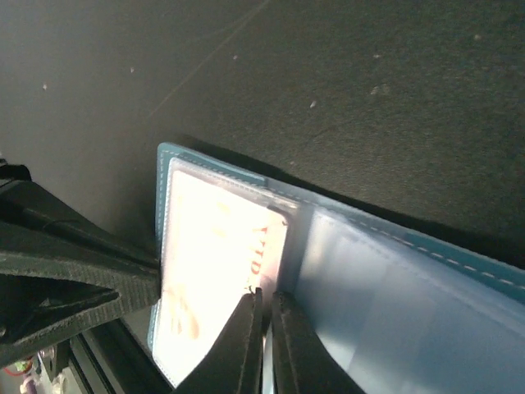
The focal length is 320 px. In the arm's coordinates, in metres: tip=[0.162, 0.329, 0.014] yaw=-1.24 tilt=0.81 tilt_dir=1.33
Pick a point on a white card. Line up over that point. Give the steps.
White card: at (223, 244)
Where the gripper would land: (268, 309)
Error right in the picture: about -0.018 m
Error up in the picture: about 0.018 m
Picture right, in the arm's axes = (cos(yaw), sin(yaw)) = (cos(-1.24), sin(-1.24)) = (0.325, -0.946)
Picture up, in the arm's axes = (-sin(yaw), cos(yaw)) = (0.946, 0.325)
Move = error right * picture right + error up * picture up = -0.018 * (0.325, -0.946) + 0.018 * (0.946, 0.325) = (0.011, 0.023) m
Goal = tip + move = (0.162, 0.329) + (0.011, 0.023) = (0.173, 0.352) m
Length of the move = sqrt(0.011^2 + 0.023^2) = 0.025 m
Already lined up (within 0.02 m)? 0.025 >= 0.02, so no
